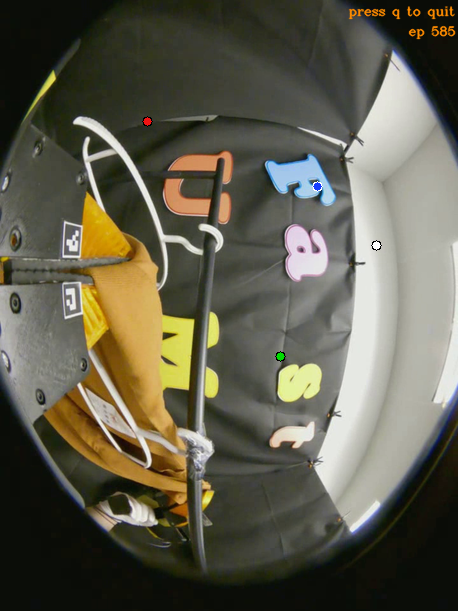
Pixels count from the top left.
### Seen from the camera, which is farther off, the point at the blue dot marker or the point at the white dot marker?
the point at the white dot marker

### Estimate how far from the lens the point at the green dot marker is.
72.9cm

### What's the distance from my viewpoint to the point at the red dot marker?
49.6cm

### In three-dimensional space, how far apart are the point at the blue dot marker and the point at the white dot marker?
100.8cm

